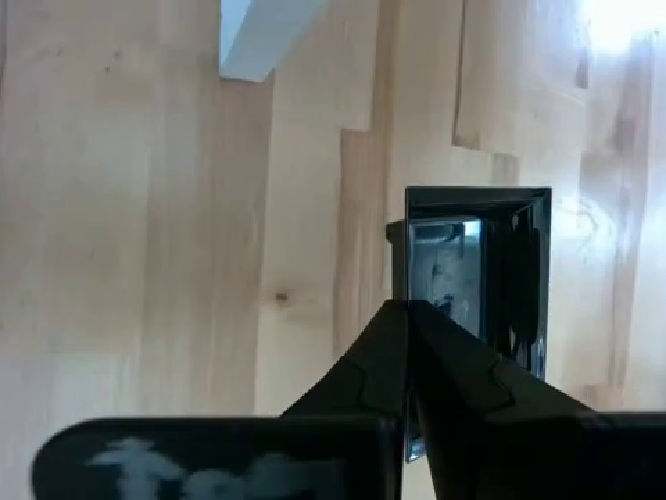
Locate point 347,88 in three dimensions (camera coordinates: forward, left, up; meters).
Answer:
(0.194, -0.007, 0.069)

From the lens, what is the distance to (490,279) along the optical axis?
130 mm

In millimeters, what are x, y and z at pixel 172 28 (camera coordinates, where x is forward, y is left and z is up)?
(171, 58, 81)

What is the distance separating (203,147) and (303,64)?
5.3 centimetres

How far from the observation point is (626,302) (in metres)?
0.265

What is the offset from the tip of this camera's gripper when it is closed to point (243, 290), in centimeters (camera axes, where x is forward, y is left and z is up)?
(7.9, 5.6, 0.1)

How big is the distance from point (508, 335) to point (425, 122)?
117mm

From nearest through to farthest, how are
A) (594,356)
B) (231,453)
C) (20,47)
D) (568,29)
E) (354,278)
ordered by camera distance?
(231,453)
(20,47)
(354,278)
(568,29)
(594,356)

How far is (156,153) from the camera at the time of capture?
172 millimetres

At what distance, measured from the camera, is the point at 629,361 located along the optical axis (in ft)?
0.884

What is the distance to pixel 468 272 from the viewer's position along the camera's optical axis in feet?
0.419

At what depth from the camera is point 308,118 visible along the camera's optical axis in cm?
19.0

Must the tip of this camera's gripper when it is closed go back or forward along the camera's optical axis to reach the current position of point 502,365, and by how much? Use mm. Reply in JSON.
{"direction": "back", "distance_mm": 37}

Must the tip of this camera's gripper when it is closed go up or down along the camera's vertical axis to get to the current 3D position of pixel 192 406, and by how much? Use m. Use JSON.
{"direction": "down", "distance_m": 0.044}

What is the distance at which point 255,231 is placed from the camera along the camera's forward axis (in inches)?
7.34

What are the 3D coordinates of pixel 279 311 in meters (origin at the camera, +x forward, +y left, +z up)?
(0.193, 0.022, -0.026)

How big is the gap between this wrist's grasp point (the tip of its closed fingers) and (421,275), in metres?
0.018

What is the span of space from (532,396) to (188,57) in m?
0.166

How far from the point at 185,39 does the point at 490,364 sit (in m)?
0.161

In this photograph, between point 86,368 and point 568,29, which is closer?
point 86,368

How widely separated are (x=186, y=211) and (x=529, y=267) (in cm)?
12.4

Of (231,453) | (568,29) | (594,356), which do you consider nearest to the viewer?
(231,453)

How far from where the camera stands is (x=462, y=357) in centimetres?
7.4

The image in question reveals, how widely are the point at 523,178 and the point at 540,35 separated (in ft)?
0.247

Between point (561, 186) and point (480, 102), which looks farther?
point (561, 186)

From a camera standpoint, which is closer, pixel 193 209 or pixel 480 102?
pixel 193 209

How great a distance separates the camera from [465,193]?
11.5 centimetres
